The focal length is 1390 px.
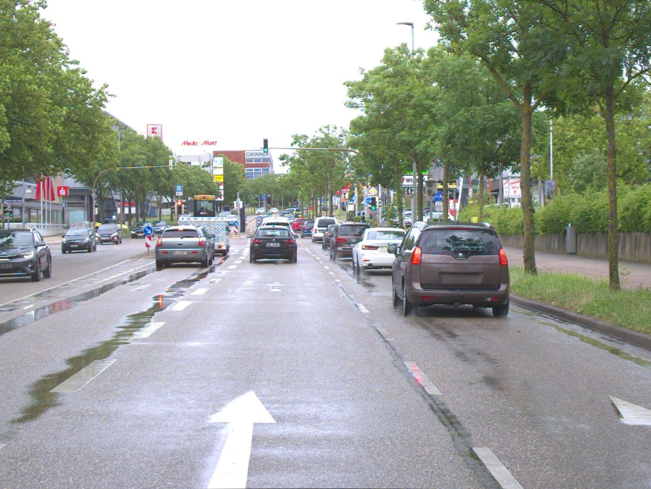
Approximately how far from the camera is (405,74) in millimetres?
49108

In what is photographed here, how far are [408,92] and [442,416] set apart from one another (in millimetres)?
37218

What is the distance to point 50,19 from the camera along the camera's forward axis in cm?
5399

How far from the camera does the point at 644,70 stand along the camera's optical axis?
891 inches

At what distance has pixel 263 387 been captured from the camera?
13151 mm

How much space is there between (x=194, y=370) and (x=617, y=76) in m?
10.9

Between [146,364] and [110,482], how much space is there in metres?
6.73

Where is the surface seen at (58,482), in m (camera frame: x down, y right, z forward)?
(1.42, -1.60, 8.34)

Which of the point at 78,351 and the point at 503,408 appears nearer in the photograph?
the point at 503,408

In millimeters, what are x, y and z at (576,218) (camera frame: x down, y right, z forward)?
(-1033, 10069, 55997)

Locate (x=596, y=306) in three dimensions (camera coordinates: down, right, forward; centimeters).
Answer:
(102, 454, 2337)

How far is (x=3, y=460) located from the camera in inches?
358

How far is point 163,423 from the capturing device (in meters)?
11.0

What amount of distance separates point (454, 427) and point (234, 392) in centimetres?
274

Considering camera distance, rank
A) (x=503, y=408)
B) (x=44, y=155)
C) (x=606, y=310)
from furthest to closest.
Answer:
(x=44, y=155) > (x=606, y=310) > (x=503, y=408)

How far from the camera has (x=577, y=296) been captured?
1015 inches

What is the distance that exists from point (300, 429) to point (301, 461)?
4.86 ft

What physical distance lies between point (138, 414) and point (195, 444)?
1468 millimetres

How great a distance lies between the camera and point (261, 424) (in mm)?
10889

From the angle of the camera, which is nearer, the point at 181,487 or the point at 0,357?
the point at 181,487

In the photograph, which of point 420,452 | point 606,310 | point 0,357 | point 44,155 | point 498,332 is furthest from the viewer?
point 44,155

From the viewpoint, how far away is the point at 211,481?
8342 millimetres

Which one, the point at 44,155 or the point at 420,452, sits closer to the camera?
the point at 420,452
